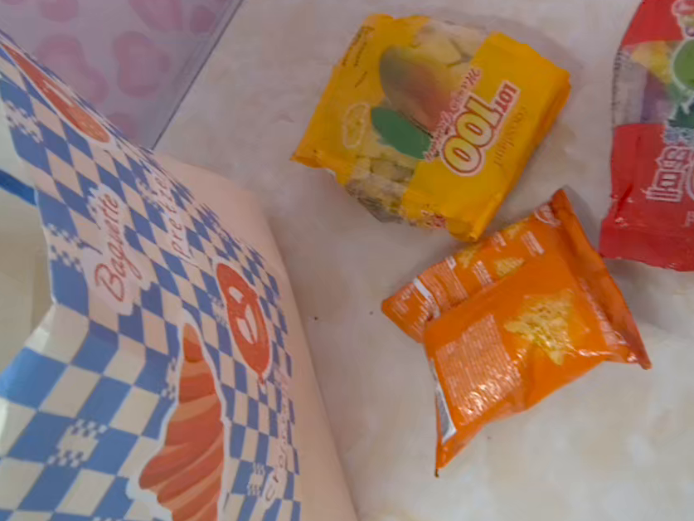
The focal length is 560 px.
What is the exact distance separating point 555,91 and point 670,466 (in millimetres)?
229

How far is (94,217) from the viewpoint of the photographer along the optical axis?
0.666 feet

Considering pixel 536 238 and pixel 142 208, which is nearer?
pixel 142 208

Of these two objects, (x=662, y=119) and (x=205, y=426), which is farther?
(x=662, y=119)

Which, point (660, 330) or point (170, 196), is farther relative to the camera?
point (660, 330)

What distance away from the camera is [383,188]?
0.377 m

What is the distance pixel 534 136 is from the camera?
352 mm

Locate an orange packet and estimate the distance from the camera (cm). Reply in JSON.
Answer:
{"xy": [522, 333], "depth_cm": 28.8}

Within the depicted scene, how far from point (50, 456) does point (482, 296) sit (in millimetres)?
228

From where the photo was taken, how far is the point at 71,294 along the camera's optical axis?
0.171m

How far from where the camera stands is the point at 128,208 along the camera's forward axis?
0.231m

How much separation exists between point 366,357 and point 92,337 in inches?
9.83

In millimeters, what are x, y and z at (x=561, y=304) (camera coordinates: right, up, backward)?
(117, -22, -283)

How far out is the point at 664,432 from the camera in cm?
28.7

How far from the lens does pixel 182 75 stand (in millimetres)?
692

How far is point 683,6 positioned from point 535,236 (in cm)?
15.3

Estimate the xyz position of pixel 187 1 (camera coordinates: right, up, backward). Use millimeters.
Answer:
(-170, 271, -665)

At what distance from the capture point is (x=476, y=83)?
0.362 m
